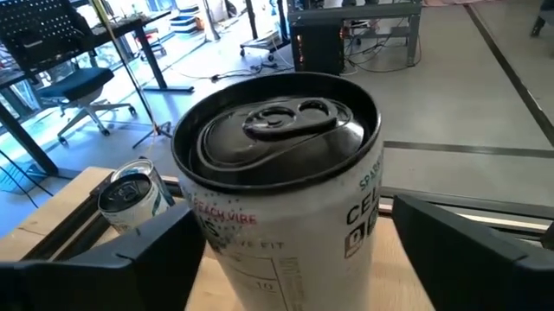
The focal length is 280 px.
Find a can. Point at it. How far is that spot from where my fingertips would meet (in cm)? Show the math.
Where the fingertips would meet: pixel (310, 203), depth ≈ 10.9 cm
Can: pixel (286, 199), depth ≈ 5.8 cm
Ahead = object depth - fingertip depth = 5.8 - 10.9 = -5.1 cm
Right of the fingertips ≈ -1.0 cm
Down from the fingertips ≈ -1.0 cm
Straight-line distance = √(ahead² + right² + down²) = √((-5.1)² + (-1.0)² + (-1.0)²) = 5.3 cm
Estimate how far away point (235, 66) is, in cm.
335.8
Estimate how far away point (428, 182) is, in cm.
159.1
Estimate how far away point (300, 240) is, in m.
0.063
